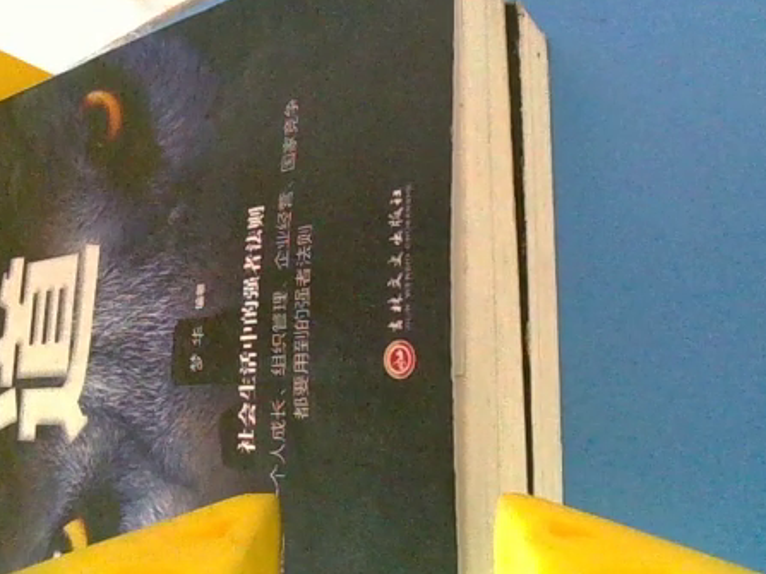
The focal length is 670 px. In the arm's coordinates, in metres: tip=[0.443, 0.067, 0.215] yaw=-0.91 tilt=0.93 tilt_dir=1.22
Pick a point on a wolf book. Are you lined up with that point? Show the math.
Wolf book: pixel (177, 298)
Spot straight below the gripper: (428, 521)
Offset right in the picture ≈ -0.059 m
Offset up in the picture ≈ 0.042 m
Picture right, in the arm's axes = (cos(yaw), sin(yaw)) = (cos(-0.91), sin(-0.91)) = (0.614, -0.790)
Picture up, in the arm's axes = (-sin(yaw), cos(yaw)) = (0.790, 0.614)
Move = offset right × picture right + offset up × picture up = -0.059 × (0.614, -0.790) + 0.042 × (0.790, 0.614) = (-0.003, 0.072) m
Target = tip + move = (0.443, 0.067) + (-0.003, 0.072) = (0.440, 0.139) m
Length of the move = √((-0.003)² + 0.072²) = 0.072 m
Lined up (within 0.02 m)? 0.072 ≥ 0.02, so no
